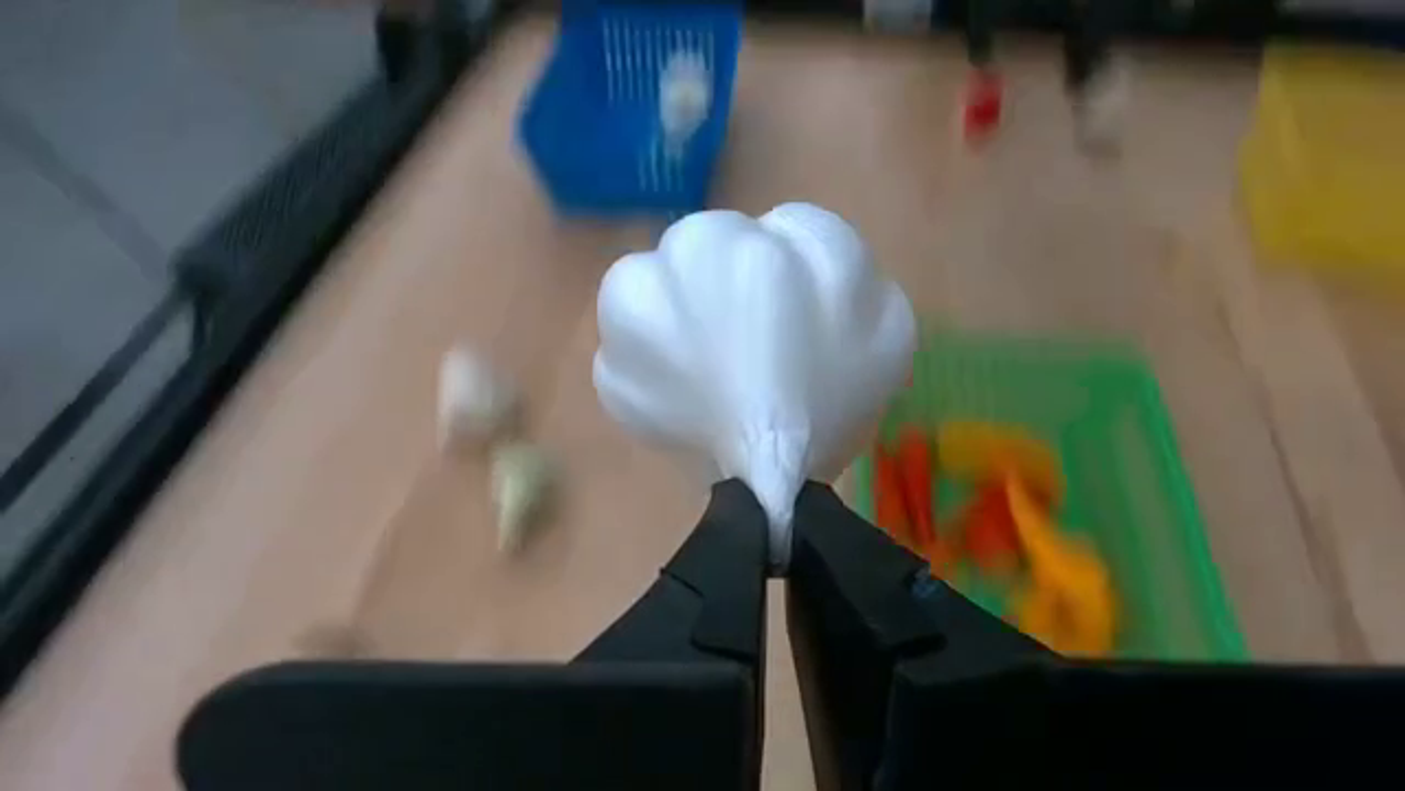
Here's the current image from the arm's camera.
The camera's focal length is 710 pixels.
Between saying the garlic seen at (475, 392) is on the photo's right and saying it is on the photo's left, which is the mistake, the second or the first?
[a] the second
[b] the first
b
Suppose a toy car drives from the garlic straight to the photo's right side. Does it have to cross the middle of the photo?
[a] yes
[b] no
a
